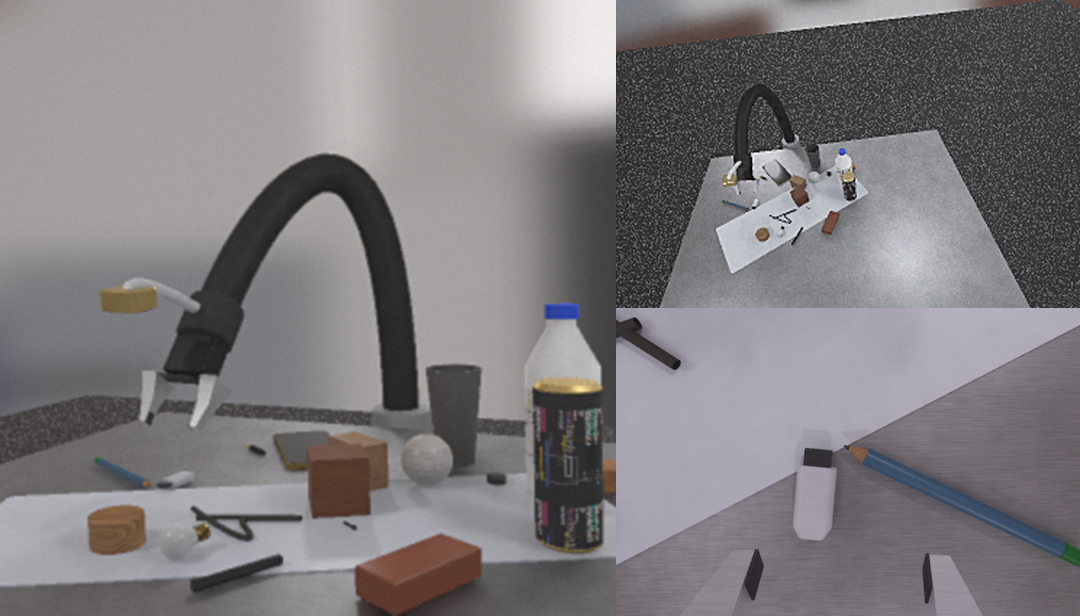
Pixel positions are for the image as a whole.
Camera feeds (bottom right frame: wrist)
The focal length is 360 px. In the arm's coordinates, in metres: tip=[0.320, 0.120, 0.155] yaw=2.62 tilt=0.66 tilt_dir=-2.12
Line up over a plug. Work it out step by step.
Plug: at (814, 495)
Where the gripper would land if lowered straight down: (851, 520)
Gap right in the image ≈ -0.019 m
Gap up in the image ≈ 0.015 m
Image right, in the arm's axes = (cos(yaw), sin(yaw)) = (cos(2.62), sin(2.62)) = (-0.867, 0.498)
Image up, in the arm's axes = (-sin(yaw), cos(yaw)) = (-0.498, -0.867)
Move = gap right × image right + gap up × image up = -0.019 × (-0.867, 0.498) + 0.015 × (-0.498, -0.867) = (0.009, -0.022) m
Goal = tip + move = (0.320, 0.120) + (0.009, -0.022) = (0.329, 0.098) m
Length of the move = √(0.009² + (-0.022)²) = 0.024 m
Already lined up (within 0.02 m)? 0.024 ≥ 0.02, so no
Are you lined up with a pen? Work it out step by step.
Pen: at (968, 504)
Where the gripper would land if lowered straight down: (851, 520)
Gap right in the image ≈ 0.061 m
Gap up in the image ≈ 0.012 m
Image right, in the arm's axes = (cos(yaw), sin(yaw)) = (cos(2.62), sin(2.62)) = (-0.867, 0.498)
Image up, in the arm's axes = (-sin(yaw), cos(yaw)) = (-0.498, -0.867)
Move = gap right × image right + gap up × image up = 0.061 × (-0.867, 0.498) + 0.012 × (-0.498, -0.867) = (-0.059, 0.020) m
Goal = tip + move = (0.320, 0.120) + (-0.059, 0.020) = (0.261, 0.140) m
Length of the move = √((-0.059)² + 0.020²) = 0.062 m
Lined up (within 0.02 m)? 0.062 ≥ 0.02, so no
